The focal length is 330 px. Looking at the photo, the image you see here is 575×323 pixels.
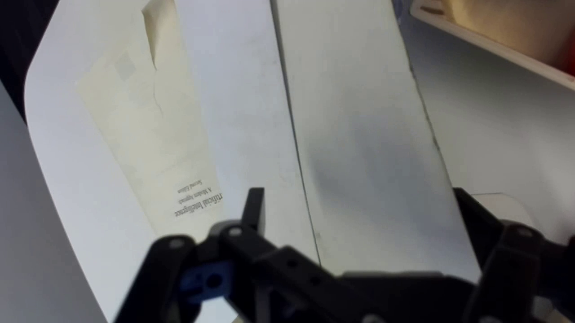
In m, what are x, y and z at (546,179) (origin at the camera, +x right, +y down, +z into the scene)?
(0.166, 0.011, 0.214)

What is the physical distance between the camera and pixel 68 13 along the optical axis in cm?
39.6

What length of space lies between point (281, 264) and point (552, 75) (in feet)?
0.48

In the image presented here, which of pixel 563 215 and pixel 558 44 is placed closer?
pixel 558 44

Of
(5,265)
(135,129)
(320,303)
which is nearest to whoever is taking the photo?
(320,303)

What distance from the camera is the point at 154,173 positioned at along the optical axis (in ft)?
1.13

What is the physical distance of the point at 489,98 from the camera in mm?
216

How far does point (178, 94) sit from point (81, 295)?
6.745 feet

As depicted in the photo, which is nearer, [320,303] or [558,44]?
[320,303]

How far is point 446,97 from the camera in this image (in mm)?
228

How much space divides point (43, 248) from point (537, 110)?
2275 millimetres

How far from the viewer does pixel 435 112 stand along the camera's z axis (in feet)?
0.77

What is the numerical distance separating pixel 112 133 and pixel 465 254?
0.35 meters

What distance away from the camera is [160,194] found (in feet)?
1.15

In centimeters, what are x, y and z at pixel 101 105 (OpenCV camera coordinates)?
(-20.1, -6.2, 35.2)

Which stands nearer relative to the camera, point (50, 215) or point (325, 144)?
point (325, 144)

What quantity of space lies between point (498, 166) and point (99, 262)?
611 millimetres

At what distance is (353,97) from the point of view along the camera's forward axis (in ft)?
0.52

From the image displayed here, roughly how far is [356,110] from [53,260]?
2.22m

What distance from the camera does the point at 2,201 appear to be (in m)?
1.78

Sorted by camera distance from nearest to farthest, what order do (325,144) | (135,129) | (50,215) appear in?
1. (325,144)
2. (135,129)
3. (50,215)

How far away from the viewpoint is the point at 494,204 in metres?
0.23

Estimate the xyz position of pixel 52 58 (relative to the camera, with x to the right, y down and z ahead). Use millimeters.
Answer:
(-318, -141, 443)
